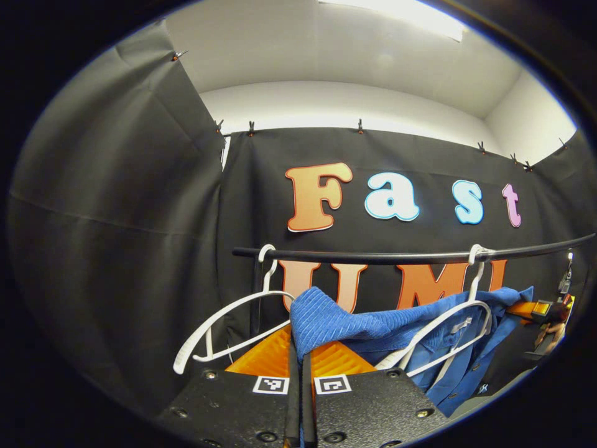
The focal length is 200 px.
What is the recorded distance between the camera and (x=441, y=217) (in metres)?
0.63

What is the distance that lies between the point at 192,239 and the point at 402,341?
0.67 meters

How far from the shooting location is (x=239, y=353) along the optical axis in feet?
2.09

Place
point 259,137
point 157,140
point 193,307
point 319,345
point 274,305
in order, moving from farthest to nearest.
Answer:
point 259,137
point 274,305
point 193,307
point 157,140
point 319,345

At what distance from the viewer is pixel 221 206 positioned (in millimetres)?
791

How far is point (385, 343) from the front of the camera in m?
0.12

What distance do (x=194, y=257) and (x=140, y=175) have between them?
367mm

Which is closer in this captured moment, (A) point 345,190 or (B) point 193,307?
(B) point 193,307

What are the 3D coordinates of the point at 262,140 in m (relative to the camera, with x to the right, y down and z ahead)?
(-0.180, -0.467, 0.888)

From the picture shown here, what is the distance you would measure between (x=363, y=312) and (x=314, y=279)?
0.734 ft

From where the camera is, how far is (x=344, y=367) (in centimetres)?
7.4

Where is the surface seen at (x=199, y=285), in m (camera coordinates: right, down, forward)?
(-0.354, 0.247, 0.619)

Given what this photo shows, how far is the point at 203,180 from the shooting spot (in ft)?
2.34

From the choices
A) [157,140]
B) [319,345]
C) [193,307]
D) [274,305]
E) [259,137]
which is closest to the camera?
[319,345]

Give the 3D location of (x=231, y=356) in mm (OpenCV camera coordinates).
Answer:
(-289, 638, 630)

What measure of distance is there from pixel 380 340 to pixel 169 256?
583 millimetres

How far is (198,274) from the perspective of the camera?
620 mm

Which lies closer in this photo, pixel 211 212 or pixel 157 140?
pixel 157 140

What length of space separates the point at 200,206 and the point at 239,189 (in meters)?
0.20

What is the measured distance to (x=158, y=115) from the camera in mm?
382

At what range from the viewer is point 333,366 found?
0.250 feet

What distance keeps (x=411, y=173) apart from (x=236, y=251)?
2.460ft

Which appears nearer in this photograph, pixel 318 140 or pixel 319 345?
pixel 319 345
